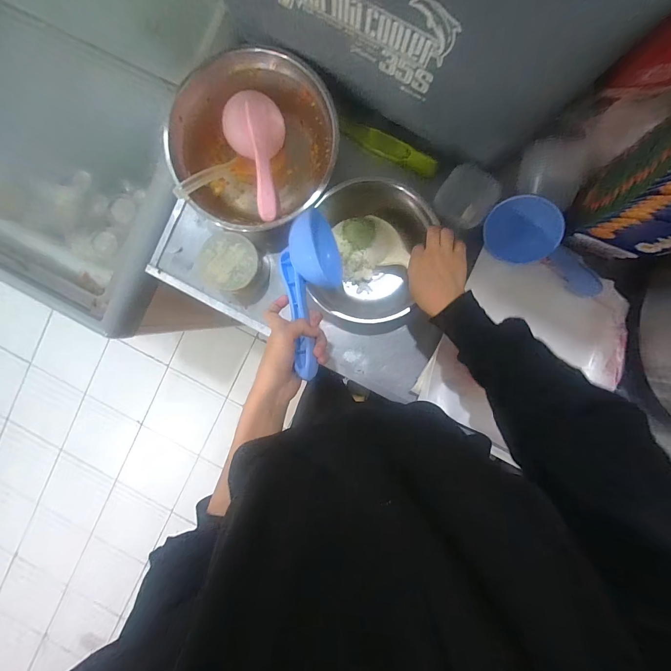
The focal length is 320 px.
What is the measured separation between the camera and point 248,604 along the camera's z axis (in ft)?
0.901

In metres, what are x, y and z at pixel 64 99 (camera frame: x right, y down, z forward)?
(-0.565, -0.491, 0.660)

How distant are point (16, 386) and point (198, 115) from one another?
1861 mm

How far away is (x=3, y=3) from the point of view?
1.853ft

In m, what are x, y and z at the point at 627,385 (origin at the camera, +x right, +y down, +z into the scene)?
(0.473, 0.081, 0.513)

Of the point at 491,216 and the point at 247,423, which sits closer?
the point at 247,423

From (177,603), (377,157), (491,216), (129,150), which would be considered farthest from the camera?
(129,150)

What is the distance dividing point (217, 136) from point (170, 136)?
7.2 cm

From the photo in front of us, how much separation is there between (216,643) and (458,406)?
16.27 inches

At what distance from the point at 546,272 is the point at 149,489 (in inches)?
73.44

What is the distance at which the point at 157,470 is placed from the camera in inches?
61.67

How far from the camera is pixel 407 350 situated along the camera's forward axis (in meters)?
0.537

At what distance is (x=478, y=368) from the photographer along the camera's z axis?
38.5 cm

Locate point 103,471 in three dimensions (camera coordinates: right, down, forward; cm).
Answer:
(-111.1, 64.8, 151.5)

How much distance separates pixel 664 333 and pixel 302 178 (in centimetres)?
57.5

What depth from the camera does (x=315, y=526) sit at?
327 millimetres

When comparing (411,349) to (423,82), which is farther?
(411,349)

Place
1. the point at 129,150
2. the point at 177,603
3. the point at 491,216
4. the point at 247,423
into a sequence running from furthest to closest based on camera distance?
the point at 129,150, the point at 491,216, the point at 247,423, the point at 177,603

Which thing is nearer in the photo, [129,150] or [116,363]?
[129,150]

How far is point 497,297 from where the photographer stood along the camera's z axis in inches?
21.18

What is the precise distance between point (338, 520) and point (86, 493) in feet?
5.769

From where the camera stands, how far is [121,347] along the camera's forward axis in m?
1.422

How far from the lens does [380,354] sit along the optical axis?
54.2cm
